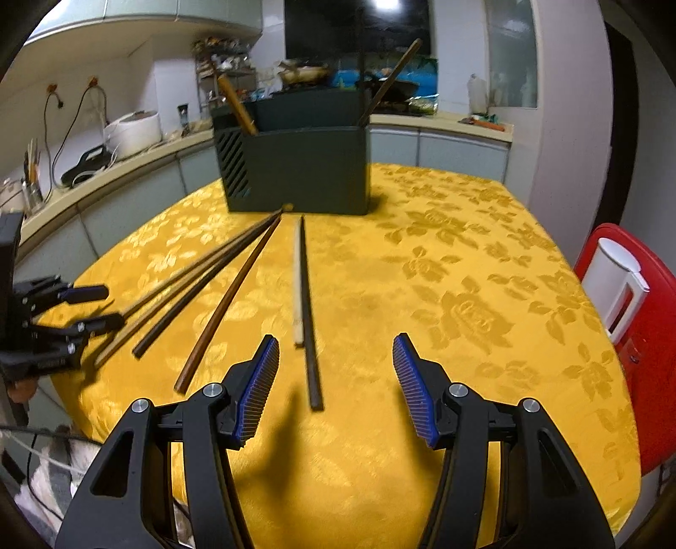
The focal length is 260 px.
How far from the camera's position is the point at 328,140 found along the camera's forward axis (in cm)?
27.2

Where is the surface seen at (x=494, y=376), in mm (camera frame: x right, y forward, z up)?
(103, 137, -65)

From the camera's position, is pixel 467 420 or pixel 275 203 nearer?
pixel 467 420

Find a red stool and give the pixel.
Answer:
(659, 338)

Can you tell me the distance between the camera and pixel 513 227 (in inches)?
11.92

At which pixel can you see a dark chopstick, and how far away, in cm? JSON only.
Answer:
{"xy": [306, 304], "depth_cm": 19.6}

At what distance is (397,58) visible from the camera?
1.072m

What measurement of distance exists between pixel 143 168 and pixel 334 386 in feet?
2.924

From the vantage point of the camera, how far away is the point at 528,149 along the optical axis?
61.4 centimetres

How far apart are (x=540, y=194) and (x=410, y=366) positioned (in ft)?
2.862

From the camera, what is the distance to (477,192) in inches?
16.43

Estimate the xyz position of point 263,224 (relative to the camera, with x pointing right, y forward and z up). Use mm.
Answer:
(-89, 312, 66)

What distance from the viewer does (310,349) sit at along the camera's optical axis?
6.37 inches

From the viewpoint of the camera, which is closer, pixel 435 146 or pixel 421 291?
pixel 421 291

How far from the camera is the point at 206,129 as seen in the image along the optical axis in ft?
3.666

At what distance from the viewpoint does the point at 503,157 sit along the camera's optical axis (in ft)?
2.651

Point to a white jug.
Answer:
(615, 287)

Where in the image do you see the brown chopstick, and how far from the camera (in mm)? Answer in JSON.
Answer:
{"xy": [230, 296], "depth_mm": 209}

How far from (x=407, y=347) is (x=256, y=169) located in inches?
11.86

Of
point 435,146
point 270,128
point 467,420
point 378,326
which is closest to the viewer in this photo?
point 467,420

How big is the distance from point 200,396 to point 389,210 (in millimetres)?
323
